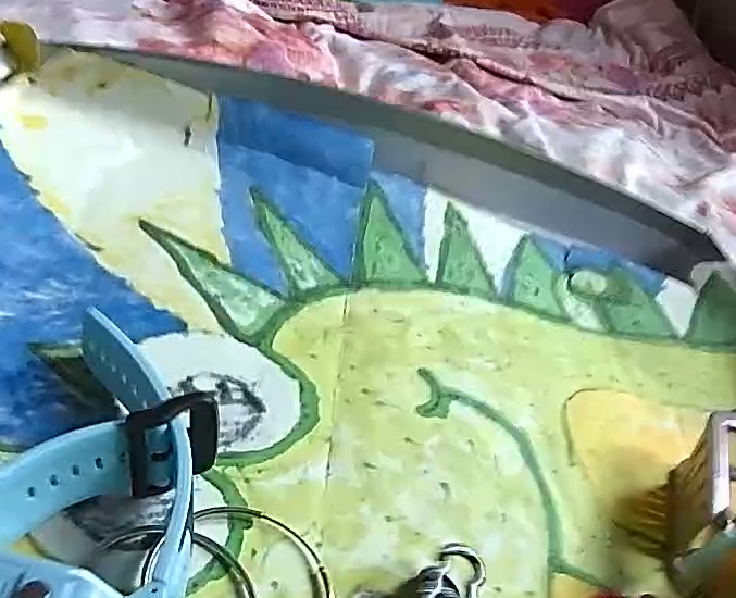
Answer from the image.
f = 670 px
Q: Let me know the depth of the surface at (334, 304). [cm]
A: 22.5
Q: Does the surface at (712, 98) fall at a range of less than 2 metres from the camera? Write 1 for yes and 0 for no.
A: 1
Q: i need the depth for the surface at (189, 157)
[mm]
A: 263
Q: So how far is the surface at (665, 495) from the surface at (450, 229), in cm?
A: 13.6
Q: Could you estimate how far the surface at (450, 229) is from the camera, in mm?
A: 278
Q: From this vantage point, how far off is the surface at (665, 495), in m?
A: 0.208
